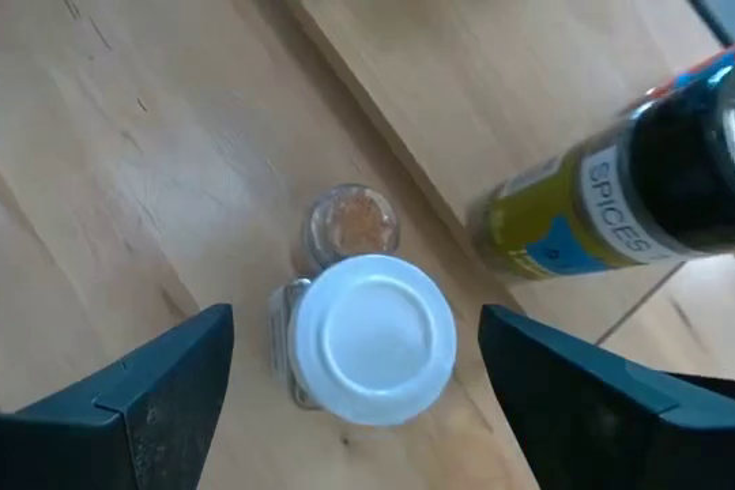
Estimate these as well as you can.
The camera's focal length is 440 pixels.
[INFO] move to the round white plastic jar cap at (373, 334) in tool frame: right: 0.2 inches, down: 0.2 inches, forward: 0.1 inches
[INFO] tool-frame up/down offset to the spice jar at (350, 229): up: 0.1 inches
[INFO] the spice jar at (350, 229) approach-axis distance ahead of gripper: 2.5 inches
